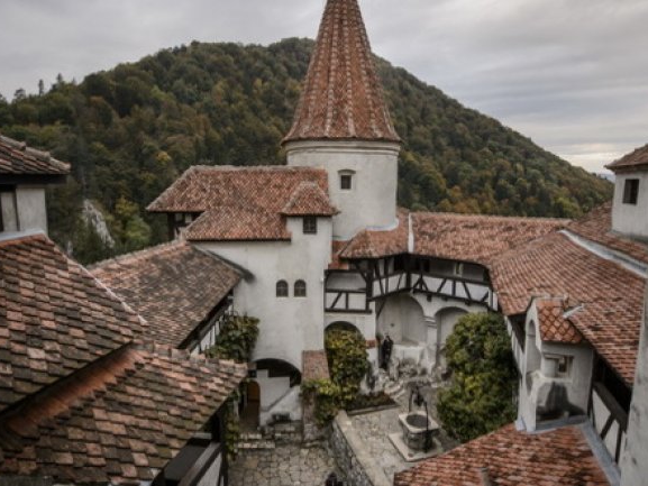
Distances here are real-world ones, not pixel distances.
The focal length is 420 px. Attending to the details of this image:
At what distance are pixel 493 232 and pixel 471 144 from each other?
4422 cm

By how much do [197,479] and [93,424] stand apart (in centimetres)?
271

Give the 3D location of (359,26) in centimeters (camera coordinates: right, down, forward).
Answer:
(165, -991, 1920)

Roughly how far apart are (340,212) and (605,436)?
43.1 ft

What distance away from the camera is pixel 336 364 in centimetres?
1718

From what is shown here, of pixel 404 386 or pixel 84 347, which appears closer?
pixel 84 347

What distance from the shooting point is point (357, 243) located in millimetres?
18018

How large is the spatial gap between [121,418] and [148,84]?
6188cm

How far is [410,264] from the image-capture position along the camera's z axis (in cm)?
2013

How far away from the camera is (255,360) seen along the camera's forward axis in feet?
58.6

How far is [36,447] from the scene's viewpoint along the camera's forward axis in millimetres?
4011

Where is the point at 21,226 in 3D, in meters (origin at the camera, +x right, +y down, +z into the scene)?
(-4.26, -0.24, 5.97)

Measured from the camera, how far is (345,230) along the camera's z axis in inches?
748

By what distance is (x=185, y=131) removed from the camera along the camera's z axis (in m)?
49.8

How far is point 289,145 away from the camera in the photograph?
1956 cm

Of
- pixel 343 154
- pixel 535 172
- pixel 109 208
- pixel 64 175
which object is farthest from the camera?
pixel 535 172

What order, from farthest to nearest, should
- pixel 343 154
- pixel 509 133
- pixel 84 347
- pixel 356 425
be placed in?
pixel 509 133, pixel 343 154, pixel 356 425, pixel 84 347

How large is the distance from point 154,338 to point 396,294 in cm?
1393

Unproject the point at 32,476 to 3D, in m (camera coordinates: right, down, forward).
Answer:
(-2.52, 2.02, 3.65)

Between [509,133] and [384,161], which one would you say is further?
[509,133]

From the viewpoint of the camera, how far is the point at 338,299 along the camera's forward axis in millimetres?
18261

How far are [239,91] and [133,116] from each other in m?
15.3

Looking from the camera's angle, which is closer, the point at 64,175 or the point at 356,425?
the point at 64,175
